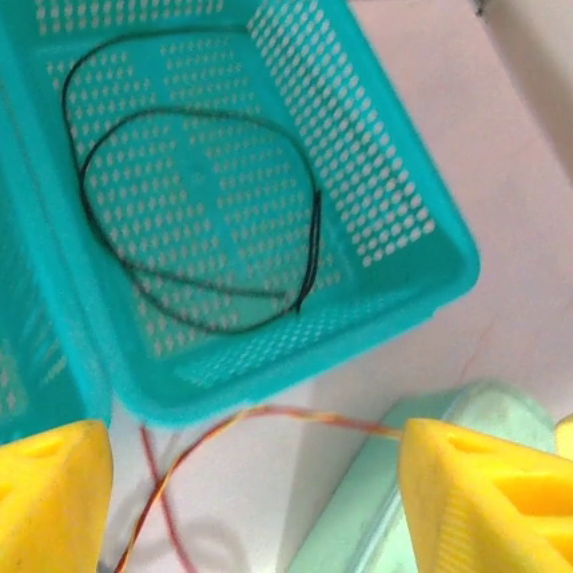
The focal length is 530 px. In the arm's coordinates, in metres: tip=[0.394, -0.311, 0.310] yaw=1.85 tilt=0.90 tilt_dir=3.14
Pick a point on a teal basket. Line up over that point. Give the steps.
Teal basket: pixel (206, 199)
Where the gripper would land: (111, 466)
Gap right in the image ≈ 0.056 m
Gap up in the image ≈ 0.201 m
Image right, in the arm's axes = (cos(yaw), sin(yaw)) = (cos(1.85), sin(1.85)) = (-0.276, 0.961)
Image up, in the arm's axes = (-sin(yaw), cos(yaw)) = (-0.961, -0.276)
Move = gap right * image right + gap up * image up = 0.056 * (-0.276, 0.961) + 0.201 * (-0.961, -0.276) = (-0.209, -0.002) m
Goal = tip + move = (0.394, -0.311) + (-0.209, -0.002) = (0.185, -0.313) m
Distance to move = sqrt((-0.209)^2 + (-0.002)^2) = 0.209 m
Lined up before the move (within 0.02 m)? 0.209 >= 0.02, so no
